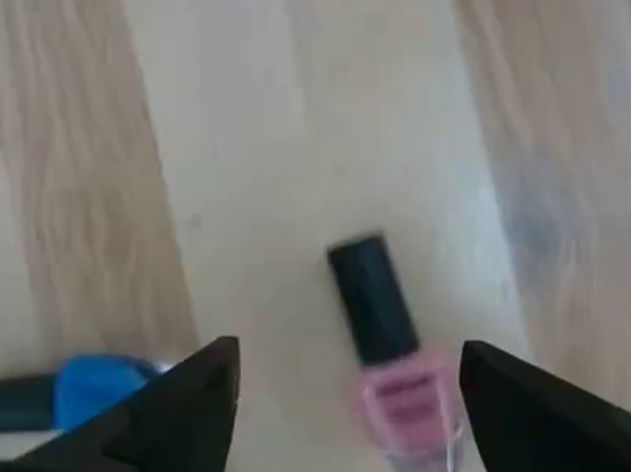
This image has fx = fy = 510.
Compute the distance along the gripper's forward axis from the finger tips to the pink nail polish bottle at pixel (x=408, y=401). 2.1 centimeters.
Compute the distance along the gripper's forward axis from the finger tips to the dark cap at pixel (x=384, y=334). 2.7 centimeters.
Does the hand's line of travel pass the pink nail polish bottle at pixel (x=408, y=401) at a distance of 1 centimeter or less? No.
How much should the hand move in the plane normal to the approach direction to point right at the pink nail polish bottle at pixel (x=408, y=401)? Move the gripper 1.8 centimeters right and 2.5 centimeters down.
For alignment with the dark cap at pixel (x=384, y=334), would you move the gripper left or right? Going by the photo, right.
